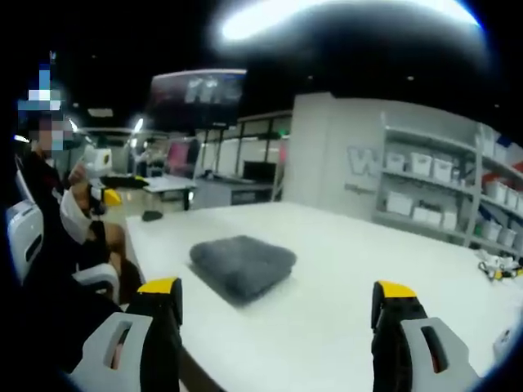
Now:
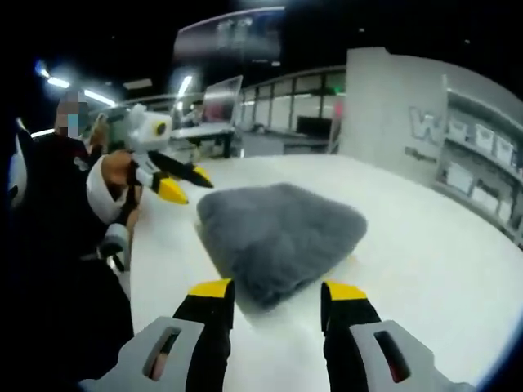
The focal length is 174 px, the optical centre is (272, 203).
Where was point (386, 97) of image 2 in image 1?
[328, 140]
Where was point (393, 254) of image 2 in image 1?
[319, 273]
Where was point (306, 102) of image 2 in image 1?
[253, 145]
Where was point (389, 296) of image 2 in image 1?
[316, 295]
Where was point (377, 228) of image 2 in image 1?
[308, 259]
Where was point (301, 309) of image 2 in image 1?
[264, 304]
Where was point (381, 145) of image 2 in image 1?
[322, 185]
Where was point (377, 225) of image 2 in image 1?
[309, 257]
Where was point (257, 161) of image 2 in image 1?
[214, 212]
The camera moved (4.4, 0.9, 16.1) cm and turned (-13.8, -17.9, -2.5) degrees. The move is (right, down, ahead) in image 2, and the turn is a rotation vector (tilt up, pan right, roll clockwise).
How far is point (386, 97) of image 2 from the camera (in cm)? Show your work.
Match in image 1: (328, 140)
Lens distortion: too large to triangulate
Depth: about 200.7 cm
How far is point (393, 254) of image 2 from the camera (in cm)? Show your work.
Match in image 1: (319, 273)
Lens distortion: too large to triangulate
Depth: about 22.7 cm
